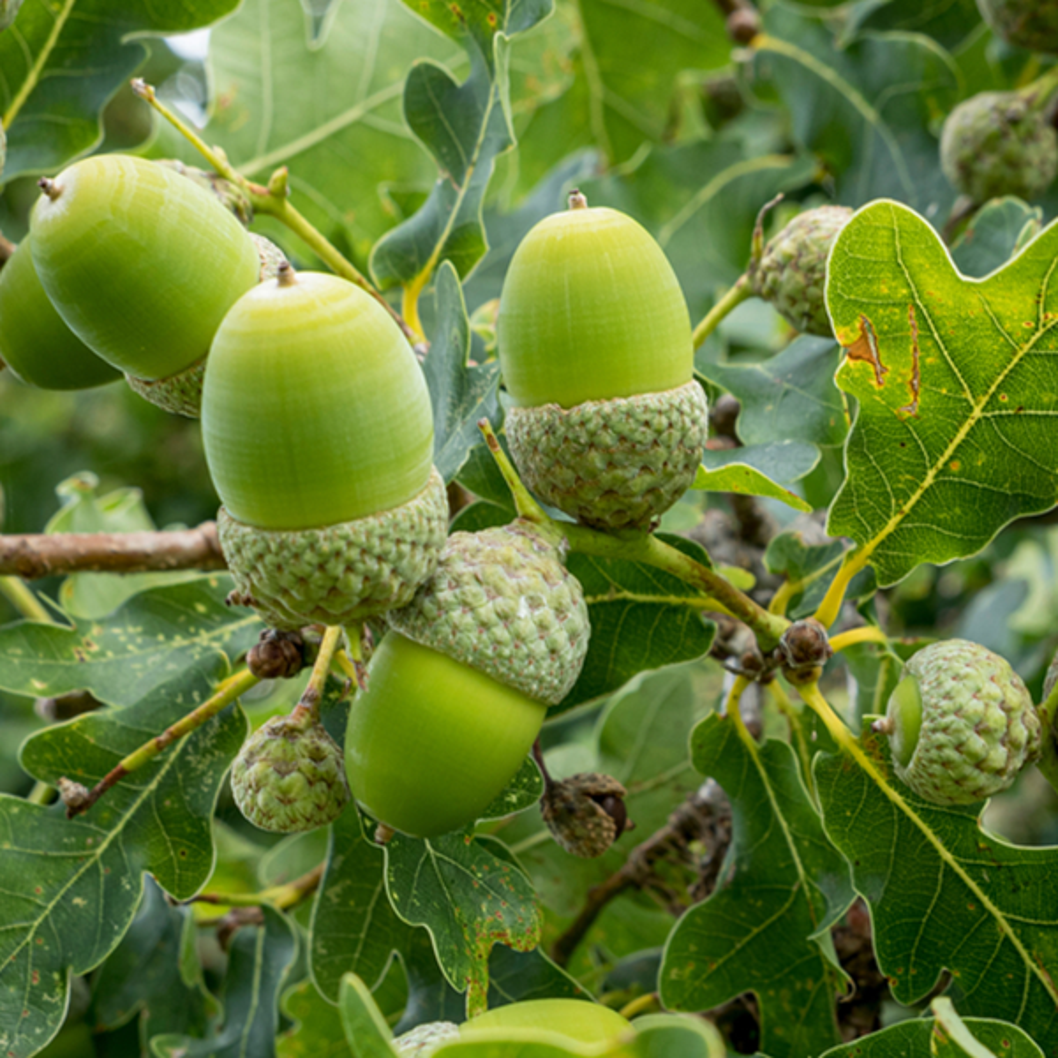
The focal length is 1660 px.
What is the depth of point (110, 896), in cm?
14.2
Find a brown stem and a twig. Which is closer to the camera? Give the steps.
Brown stem: at (646, 861), depth ≈ 17.3 cm
Twig: at (164, 739), depth ≈ 13.5 cm
Comparison: 13.5 < 17.3
Closer to the camera: twig
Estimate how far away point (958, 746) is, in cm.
12.2
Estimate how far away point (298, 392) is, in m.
0.106
